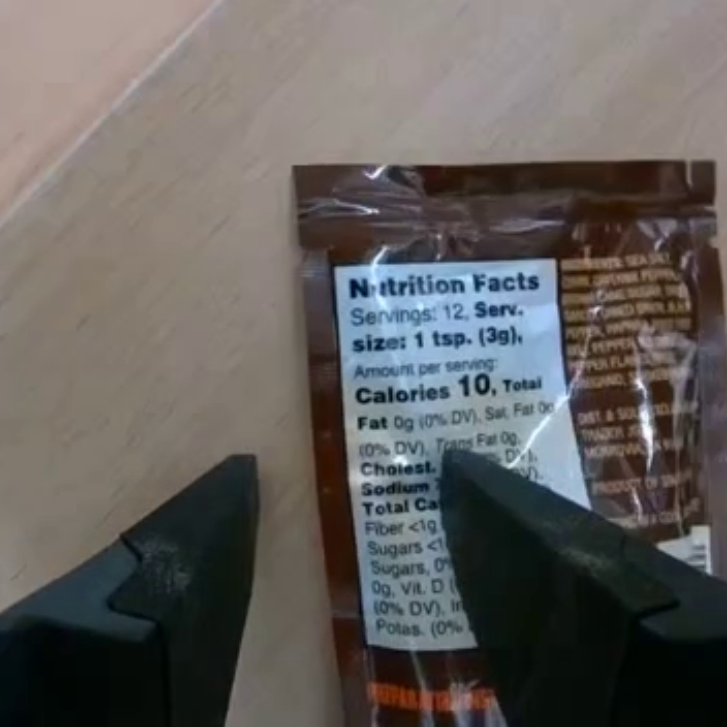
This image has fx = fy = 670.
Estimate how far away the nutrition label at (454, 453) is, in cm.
11.1
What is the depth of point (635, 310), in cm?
11.2
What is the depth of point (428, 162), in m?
0.11
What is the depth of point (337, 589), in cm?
10.3
